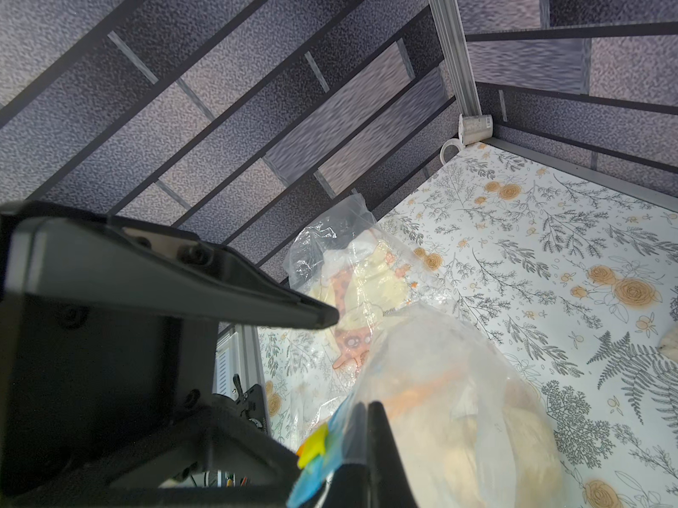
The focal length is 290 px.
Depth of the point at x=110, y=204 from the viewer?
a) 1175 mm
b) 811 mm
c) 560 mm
c
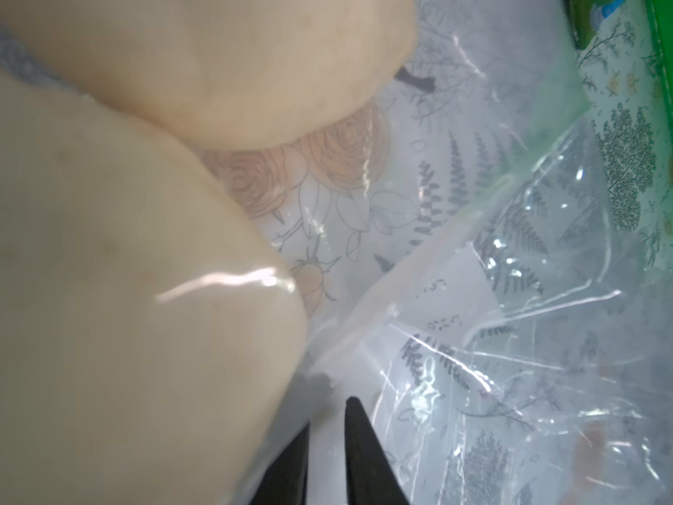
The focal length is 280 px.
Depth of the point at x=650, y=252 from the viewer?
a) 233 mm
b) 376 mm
a
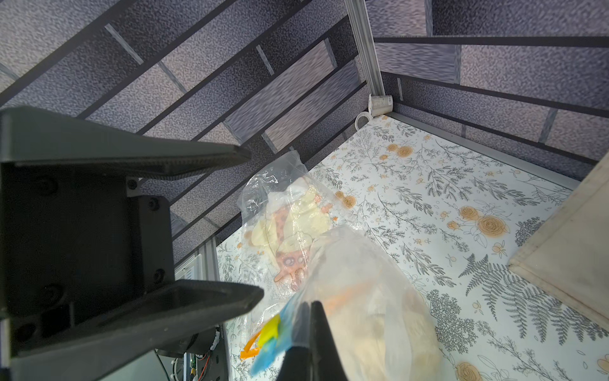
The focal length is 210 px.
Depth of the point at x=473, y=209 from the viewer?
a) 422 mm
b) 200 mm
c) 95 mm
a
